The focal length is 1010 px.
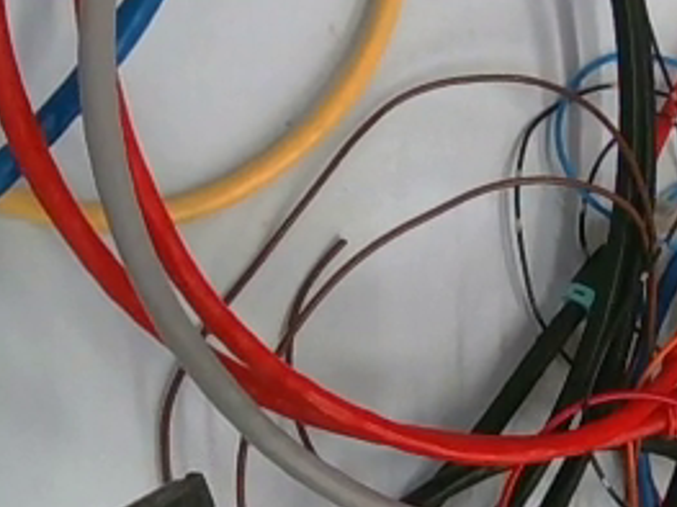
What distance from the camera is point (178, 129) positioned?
240 mm

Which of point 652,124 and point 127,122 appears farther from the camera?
point 652,124

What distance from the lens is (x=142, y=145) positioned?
23.6 centimetres

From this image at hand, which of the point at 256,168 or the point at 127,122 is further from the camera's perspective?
the point at 256,168

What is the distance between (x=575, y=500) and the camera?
0.278m

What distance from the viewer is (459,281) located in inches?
10.62

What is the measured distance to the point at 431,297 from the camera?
265mm

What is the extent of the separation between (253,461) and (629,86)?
0.139m

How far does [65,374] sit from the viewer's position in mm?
226

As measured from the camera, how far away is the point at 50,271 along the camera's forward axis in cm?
22.5

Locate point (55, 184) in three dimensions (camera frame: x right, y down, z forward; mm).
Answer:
(-52, -12, 204)

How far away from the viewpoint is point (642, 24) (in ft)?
0.881

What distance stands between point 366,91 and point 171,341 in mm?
95

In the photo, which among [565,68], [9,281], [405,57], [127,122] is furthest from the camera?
[565,68]

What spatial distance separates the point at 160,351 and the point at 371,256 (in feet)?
0.190

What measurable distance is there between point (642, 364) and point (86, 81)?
6.15 inches

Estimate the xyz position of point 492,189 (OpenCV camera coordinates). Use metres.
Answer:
(0.041, -0.017, 0.270)
